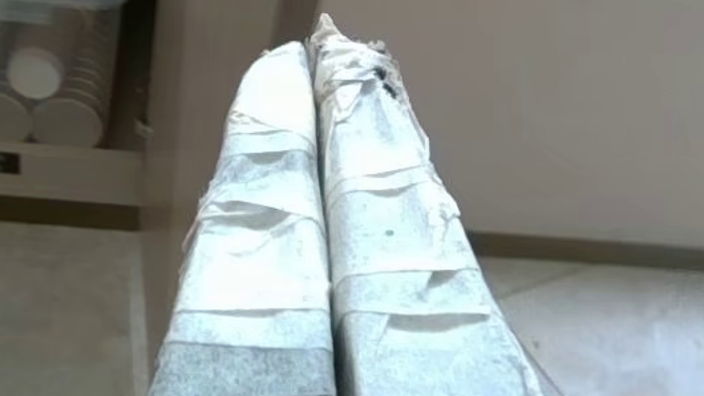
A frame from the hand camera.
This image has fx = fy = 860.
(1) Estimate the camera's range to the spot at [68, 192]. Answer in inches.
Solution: About 36 in.
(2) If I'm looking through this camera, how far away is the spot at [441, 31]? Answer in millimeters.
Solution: 859 mm or so.
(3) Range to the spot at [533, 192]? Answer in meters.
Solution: Approximately 1.04 m.
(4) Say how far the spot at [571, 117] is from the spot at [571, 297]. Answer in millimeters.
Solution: I'd say 237 mm.
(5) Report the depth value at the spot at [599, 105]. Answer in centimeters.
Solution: Approximately 95 cm.
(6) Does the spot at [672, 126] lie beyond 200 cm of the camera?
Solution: No
